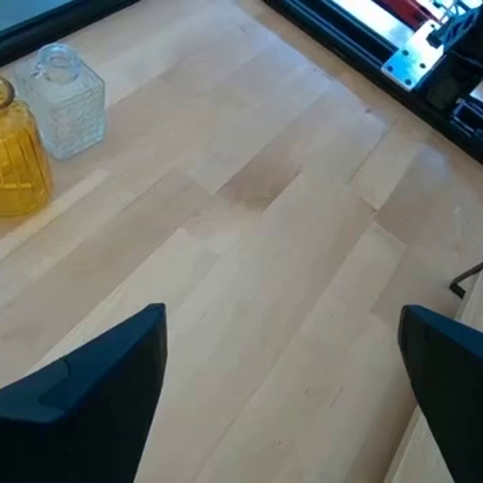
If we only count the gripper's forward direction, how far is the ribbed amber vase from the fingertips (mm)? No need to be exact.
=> The ribbed amber vase: 216 millimeters.
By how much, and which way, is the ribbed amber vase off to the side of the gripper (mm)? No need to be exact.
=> Around 184 millimeters to the left.
